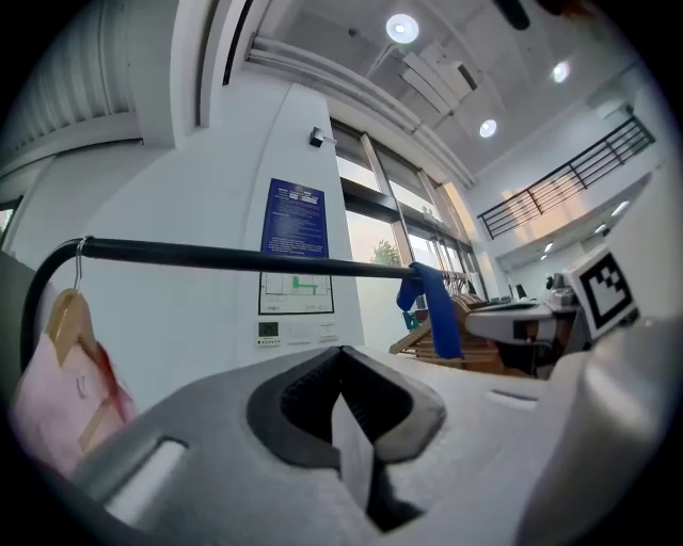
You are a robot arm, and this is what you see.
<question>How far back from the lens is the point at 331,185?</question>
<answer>3.0 feet from the camera.</answer>
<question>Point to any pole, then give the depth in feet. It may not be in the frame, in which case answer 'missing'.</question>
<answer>212,256, 0.5 feet</answer>
